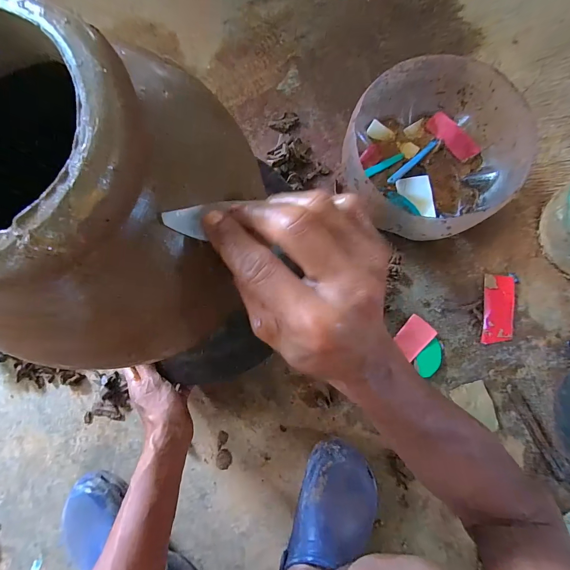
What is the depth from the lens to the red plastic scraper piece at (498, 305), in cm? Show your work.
Opposite edges: (500, 274), (496, 342)
Actual size parallel to the image plane ≈ 11.0 cm
Apparent size = √((500 - 496)² + (342 - 274)²) = 68 px
Focal length ≈ 320 px
Depth = focal length · actual size / apparent size = 320 · 11.0 / 68 = 51.8 cm
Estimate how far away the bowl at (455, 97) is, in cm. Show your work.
Opposite edges: (342, 148), (537, 148)
Actual size parallel to the image plane ≈ 30.1 cm
Apparent size = 537 - 342 = 195 px
Depth = focal length · actual size / apparent size = 320 · 30.1 / 195 = 49.4 cm
